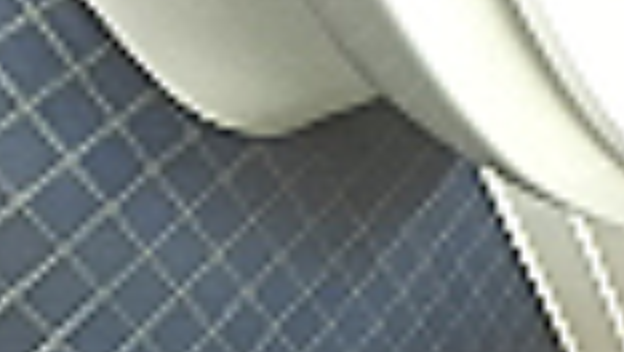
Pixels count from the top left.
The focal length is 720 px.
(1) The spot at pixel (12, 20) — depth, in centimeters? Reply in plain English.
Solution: The distance from the camera to the spot at pixel (12, 20) is 60.3 centimeters.
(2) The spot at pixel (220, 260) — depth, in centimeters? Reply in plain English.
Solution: The distance from the camera to the spot at pixel (220, 260) is 70.5 centimeters.
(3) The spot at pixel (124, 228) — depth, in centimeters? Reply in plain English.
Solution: The distance from the camera to the spot at pixel (124, 228) is 64.7 centimeters.
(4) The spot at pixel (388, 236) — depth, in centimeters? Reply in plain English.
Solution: The distance from the camera to the spot at pixel (388, 236) is 84.7 centimeters.
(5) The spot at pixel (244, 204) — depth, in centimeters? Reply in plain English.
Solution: The distance from the camera to the spot at pixel (244, 204) is 72.4 centimeters.
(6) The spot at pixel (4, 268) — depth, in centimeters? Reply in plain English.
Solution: The distance from the camera to the spot at pixel (4, 268) is 58.7 centimeters.
